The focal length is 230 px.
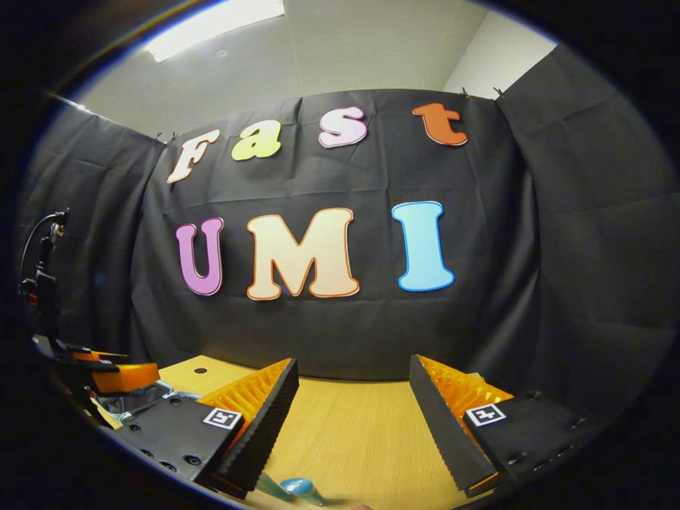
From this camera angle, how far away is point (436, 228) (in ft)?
2.185

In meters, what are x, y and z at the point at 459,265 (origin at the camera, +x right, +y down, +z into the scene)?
(0.369, 0.034, 0.633)

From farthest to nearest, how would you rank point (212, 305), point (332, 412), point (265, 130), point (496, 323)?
point (265, 130), point (212, 305), point (496, 323), point (332, 412)

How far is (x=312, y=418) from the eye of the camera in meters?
0.454

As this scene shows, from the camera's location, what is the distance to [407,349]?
2.072 feet

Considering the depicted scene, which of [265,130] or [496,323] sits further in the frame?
[265,130]

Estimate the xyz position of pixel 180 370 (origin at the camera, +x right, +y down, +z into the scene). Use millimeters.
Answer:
(-653, 507, 621)

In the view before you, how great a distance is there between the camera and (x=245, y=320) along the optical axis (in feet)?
2.359

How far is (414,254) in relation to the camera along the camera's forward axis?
26.15 inches

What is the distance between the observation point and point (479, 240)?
0.627 metres

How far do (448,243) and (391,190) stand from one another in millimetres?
269

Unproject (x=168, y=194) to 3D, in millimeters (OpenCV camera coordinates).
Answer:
(-859, -347, 854)

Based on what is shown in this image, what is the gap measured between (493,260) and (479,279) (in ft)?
0.288

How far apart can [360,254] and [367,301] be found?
163 mm

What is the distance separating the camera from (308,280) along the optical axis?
27.45 inches

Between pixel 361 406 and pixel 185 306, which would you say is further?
pixel 185 306

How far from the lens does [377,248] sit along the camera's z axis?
2.257 ft

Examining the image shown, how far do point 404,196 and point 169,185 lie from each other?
111.5 centimetres

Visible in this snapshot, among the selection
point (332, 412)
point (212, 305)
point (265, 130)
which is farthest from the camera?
point (265, 130)

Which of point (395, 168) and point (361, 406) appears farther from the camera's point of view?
point (395, 168)

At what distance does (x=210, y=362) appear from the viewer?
2.448 ft

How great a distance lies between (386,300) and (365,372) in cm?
29.2

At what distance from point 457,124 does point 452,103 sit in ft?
0.582
